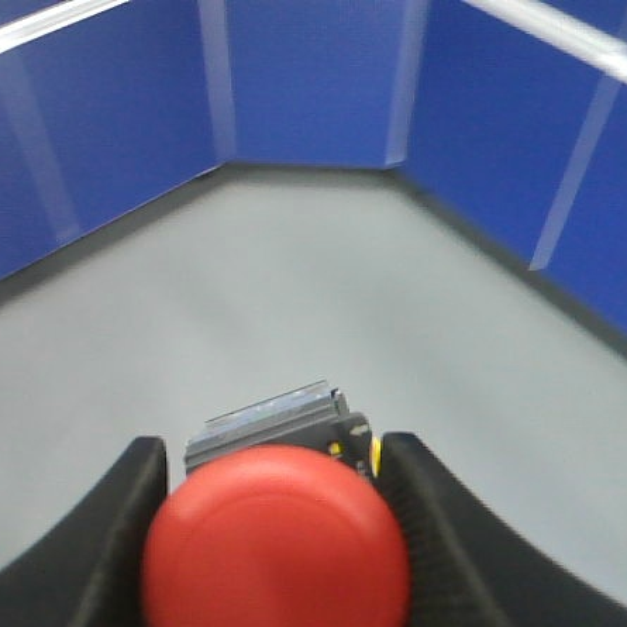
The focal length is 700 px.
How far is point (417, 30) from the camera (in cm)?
147.5
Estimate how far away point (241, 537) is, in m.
0.093
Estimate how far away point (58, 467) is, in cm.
121.1
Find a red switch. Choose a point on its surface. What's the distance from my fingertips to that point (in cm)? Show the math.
Where the fingertips would meet: at (278, 481), depth: about 12.0 cm
Red switch: at (276, 557), depth: about 9.3 cm
Ahead = object depth - fingertip depth = 9.3 - 12.0 = -2.7 cm
Right of the fingertips: about 0.0 cm
Down from the fingertips: about 0.3 cm
Total distance = sqrt(ahead^2 + right^2 + down^2) = sqrt((-2.7)^2 + 0.0^2 + 0.3^2) = 2.7 cm
